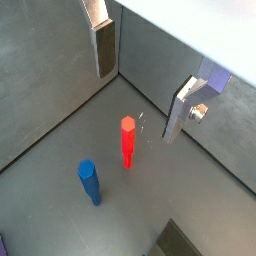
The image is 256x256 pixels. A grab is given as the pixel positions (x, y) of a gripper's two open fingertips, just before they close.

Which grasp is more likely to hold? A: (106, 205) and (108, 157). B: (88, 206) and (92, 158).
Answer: B

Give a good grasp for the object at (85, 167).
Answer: [[75, 190], [103, 171]]

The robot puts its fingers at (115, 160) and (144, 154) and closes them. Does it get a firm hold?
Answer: No

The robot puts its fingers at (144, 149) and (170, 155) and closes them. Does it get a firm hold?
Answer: No

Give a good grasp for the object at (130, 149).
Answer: [[115, 139], [140, 140]]

